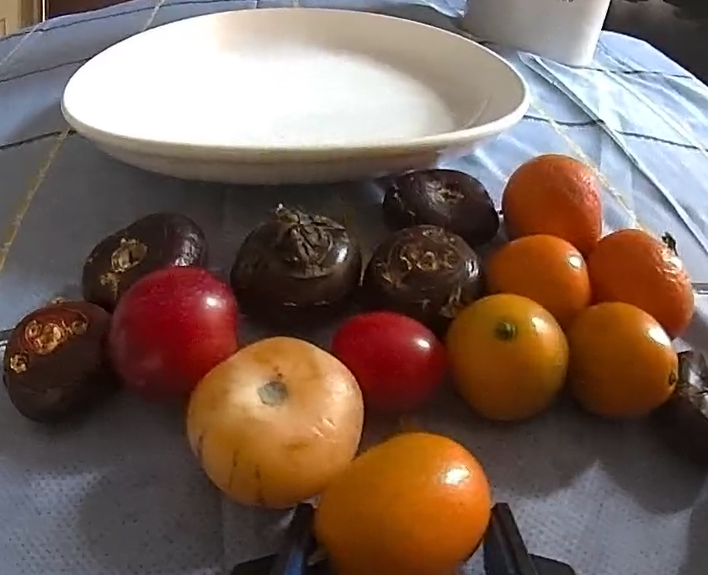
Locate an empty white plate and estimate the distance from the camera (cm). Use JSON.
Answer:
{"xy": [291, 91], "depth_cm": 30.2}

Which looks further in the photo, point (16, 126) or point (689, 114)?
point (689, 114)

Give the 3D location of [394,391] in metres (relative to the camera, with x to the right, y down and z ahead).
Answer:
(0.011, 0.028, 0.136)

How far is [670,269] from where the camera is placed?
16.0 centimetres

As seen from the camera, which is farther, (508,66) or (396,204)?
(508,66)

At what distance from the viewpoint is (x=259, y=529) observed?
0.12 metres

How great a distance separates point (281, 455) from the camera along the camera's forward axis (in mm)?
106

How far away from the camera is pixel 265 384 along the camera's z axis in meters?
0.12

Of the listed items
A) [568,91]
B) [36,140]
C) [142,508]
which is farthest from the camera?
[568,91]

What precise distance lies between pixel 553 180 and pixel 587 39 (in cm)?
36.4

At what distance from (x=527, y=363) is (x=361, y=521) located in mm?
63

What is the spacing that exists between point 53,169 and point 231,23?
0.18m

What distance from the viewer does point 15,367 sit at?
0.13 metres

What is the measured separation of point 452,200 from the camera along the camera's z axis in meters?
0.20

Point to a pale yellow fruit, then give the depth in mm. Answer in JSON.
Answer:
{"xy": [274, 419], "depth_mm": 110}

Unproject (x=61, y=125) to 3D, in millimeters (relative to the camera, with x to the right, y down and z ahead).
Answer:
(-187, -113, 286)

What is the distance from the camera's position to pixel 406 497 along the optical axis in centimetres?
9.5

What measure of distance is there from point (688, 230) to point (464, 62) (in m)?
0.18

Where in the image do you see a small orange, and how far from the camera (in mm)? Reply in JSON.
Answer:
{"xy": [405, 512], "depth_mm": 93}

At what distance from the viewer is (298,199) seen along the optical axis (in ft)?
0.73
